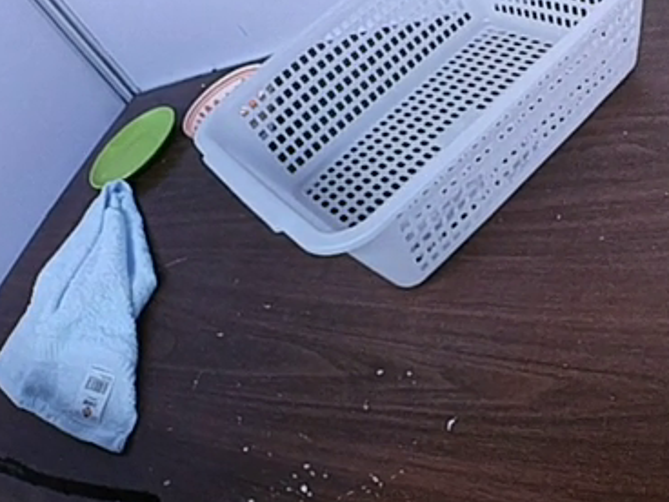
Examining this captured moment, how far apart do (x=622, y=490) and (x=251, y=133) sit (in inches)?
16.21

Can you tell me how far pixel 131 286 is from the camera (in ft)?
1.893

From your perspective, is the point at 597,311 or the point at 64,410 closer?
the point at 597,311

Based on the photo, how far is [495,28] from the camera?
57.6cm

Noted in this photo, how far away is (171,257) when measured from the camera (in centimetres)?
61.2

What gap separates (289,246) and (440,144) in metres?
0.155

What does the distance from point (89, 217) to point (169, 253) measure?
0.542ft

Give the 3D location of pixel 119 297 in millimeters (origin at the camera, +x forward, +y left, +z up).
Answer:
(563, 205, -44)

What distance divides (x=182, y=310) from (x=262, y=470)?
0.652 feet

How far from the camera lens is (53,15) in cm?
90.9

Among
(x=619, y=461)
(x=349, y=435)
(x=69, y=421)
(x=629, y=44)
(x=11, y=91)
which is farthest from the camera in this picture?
(x=11, y=91)

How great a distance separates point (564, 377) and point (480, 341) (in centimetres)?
6.3

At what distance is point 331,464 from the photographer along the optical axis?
37.6 centimetres

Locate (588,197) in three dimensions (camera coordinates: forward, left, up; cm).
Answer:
(40.6, -17.7, 3.7)

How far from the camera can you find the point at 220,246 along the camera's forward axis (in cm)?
58.1

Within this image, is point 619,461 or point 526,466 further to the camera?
point 526,466

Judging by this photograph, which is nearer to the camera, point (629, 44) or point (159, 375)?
point (629, 44)

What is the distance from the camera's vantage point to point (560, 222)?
406mm

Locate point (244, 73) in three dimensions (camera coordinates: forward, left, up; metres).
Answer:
(0.673, 0.100, 0.200)

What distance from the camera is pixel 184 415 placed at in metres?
0.463

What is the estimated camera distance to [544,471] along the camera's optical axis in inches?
12.09

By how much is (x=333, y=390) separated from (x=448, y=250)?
123 mm

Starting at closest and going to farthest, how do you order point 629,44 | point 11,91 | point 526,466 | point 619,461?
point 619,461, point 526,466, point 629,44, point 11,91
